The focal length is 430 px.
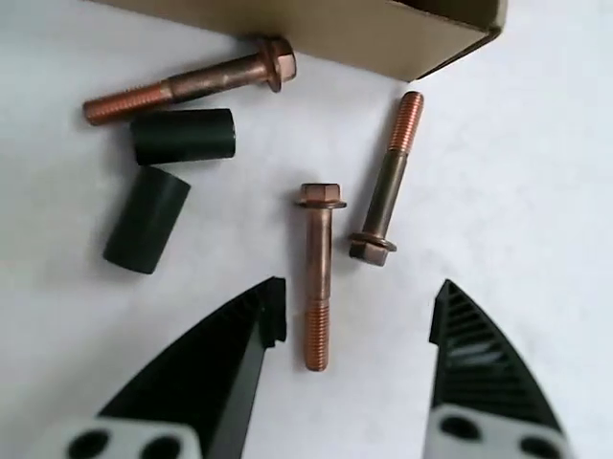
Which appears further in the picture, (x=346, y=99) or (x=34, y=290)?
(x=346, y=99)

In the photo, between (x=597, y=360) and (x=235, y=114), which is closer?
(x=235, y=114)

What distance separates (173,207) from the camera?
16.0 cm

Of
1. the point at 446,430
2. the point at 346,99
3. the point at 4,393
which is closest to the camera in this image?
the point at 446,430

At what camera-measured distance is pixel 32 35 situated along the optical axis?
15.7cm

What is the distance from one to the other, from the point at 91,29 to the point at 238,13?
0.057 meters

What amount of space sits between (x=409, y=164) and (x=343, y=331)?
0.267 feet

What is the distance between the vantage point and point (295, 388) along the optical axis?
180 millimetres

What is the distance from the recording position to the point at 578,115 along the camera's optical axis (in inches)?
9.09

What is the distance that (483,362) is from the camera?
90 millimetres

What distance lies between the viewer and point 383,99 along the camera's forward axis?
0.198m

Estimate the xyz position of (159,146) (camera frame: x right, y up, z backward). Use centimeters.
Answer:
(-5.2, 2.9, -15.4)

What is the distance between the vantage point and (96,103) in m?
0.157

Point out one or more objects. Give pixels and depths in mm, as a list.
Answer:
- bolt (317, 273): 176 mm
- box (384, 29): 154 mm
- loose sleeve (182, 136): 155 mm

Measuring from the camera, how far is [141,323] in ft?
0.535

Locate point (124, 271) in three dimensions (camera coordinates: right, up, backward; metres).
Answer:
(-0.068, -0.016, -0.162)

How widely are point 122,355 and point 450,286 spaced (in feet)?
0.392

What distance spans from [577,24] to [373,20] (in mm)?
156
